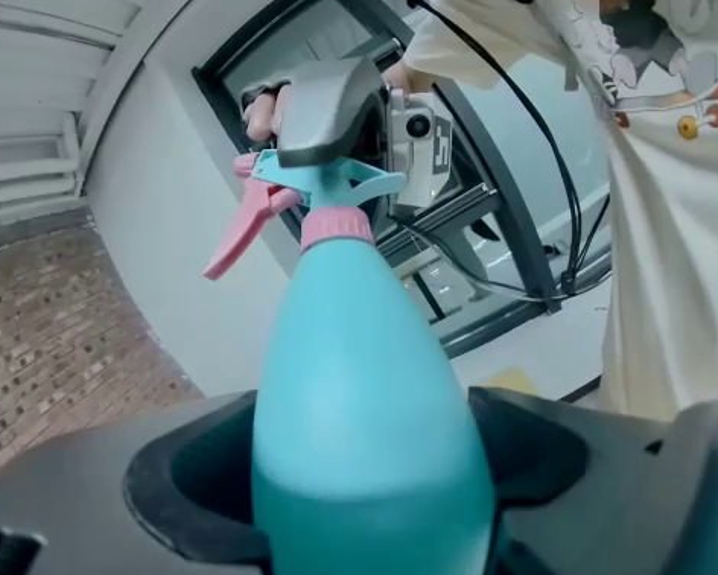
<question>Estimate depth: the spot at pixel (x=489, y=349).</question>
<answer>Maybe 1126 millimeters.</answer>
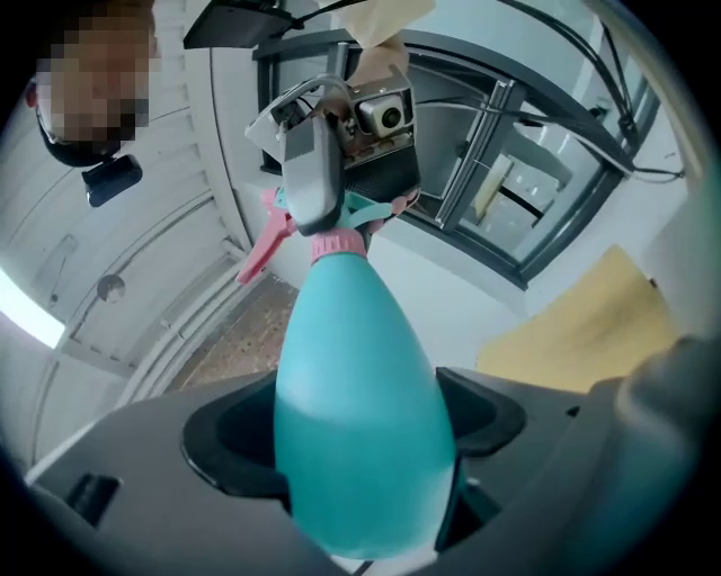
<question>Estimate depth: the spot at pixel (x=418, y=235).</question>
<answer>Maybe 943 millimeters.</answer>
